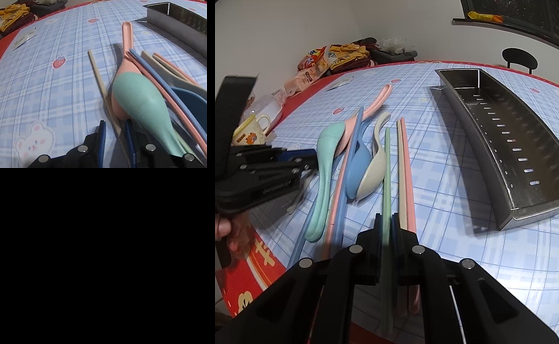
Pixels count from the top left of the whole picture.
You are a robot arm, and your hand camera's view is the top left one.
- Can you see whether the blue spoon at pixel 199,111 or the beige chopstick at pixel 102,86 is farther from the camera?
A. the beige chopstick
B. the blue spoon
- A. the beige chopstick
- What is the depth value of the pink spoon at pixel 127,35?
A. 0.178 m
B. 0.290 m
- A. 0.178 m
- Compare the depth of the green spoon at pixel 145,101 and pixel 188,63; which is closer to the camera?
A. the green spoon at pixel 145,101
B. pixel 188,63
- A. the green spoon at pixel 145,101
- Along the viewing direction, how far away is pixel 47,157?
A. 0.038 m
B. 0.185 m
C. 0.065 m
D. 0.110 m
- C. 0.065 m
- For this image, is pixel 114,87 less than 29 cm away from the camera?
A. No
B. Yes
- B. Yes
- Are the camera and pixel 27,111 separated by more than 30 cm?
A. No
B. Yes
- A. No
